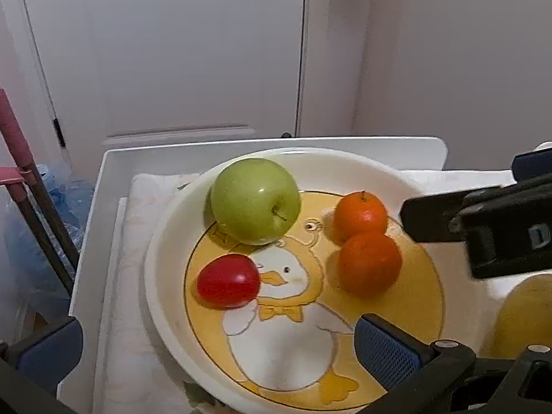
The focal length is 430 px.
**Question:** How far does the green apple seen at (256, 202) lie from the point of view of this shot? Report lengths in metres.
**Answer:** ~0.242 metres

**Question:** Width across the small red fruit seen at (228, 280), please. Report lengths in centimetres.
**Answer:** ~3.6 centimetres

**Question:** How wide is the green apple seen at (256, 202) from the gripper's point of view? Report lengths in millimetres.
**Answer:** ~55 millimetres

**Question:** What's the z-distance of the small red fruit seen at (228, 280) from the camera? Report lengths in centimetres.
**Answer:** ~22.8 centimetres

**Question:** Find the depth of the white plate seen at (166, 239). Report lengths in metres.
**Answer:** ~0.247 metres

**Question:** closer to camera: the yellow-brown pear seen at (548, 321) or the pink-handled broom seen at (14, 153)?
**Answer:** The yellow-brown pear

